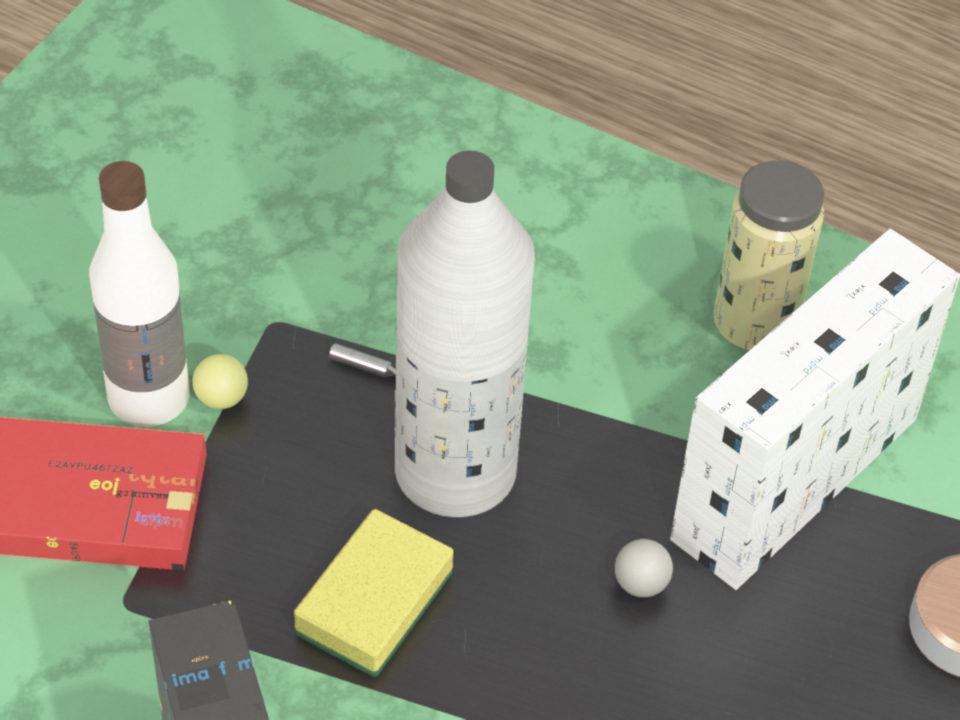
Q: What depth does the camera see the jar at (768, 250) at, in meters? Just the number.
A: 1.62
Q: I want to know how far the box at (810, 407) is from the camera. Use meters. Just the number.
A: 1.47
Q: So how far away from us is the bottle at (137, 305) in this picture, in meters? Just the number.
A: 1.55
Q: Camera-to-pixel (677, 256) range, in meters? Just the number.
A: 1.77
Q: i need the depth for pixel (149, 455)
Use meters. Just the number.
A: 1.60
